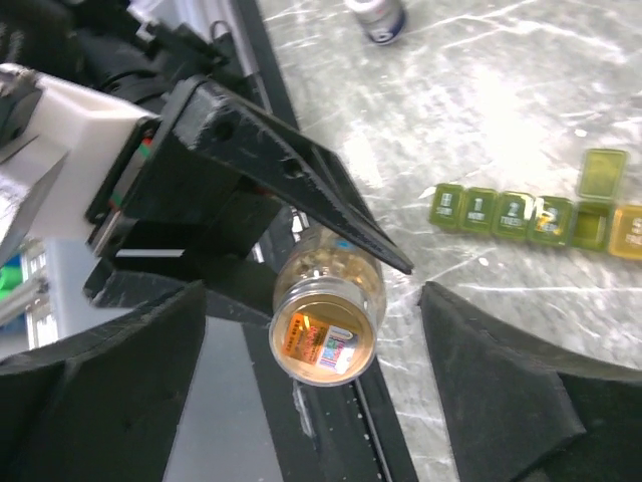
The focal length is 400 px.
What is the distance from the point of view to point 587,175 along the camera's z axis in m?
0.320

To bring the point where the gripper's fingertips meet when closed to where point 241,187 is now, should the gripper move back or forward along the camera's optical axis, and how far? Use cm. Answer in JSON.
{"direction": "forward", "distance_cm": 4.2}

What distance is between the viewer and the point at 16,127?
11.0 centimetres

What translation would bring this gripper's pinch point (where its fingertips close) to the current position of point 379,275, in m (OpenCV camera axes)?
(0.028, -0.002, 0.024)

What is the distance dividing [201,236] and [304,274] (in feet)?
0.202

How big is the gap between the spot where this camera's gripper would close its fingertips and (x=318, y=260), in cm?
2.3

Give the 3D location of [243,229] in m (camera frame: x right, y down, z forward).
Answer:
(-0.046, -0.005, 0.214)

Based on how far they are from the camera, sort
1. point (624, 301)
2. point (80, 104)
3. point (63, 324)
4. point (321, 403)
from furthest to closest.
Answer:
1. point (63, 324)
2. point (321, 403)
3. point (624, 301)
4. point (80, 104)

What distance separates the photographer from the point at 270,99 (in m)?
0.520

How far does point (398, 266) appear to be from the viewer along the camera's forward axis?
19.0cm

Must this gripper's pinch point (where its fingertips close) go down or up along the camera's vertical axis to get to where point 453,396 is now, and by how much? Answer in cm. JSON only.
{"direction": "down", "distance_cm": 2.4}

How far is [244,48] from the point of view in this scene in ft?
1.802

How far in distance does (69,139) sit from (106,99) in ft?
0.066

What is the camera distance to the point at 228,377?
0.484 metres

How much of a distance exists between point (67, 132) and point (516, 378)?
0.477 ft

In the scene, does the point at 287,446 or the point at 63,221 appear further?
the point at 287,446

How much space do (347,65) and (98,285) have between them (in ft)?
1.338

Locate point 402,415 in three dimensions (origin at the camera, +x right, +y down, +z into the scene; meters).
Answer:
(0.073, 0.174, 0.388)

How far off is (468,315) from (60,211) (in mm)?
145

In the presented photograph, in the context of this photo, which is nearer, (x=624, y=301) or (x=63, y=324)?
(x=624, y=301)

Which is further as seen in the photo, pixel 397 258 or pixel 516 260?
pixel 516 260

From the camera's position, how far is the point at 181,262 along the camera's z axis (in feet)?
0.594

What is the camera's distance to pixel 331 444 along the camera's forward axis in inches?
16.27

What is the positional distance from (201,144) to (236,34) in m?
0.504

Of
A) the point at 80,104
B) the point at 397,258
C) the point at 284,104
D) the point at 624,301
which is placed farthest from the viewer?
the point at 284,104

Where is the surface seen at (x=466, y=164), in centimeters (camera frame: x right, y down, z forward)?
(13.8, -7.4, 39.3)

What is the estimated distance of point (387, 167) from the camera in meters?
0.431
